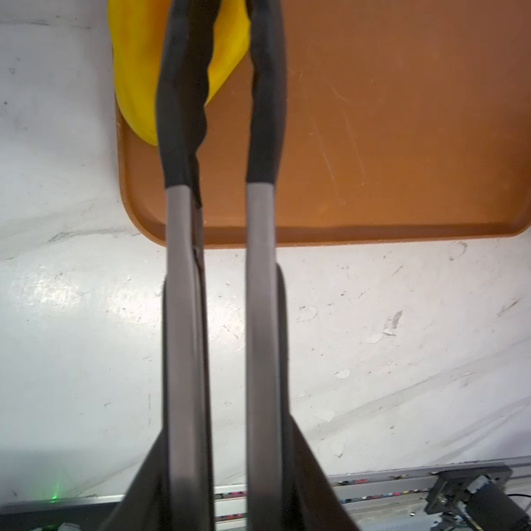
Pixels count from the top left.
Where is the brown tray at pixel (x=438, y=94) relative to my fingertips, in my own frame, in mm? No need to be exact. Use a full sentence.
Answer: Your fingertips get to the brown tray if you move the hand 153 mm right, 92 mm up and 180 mm forward.
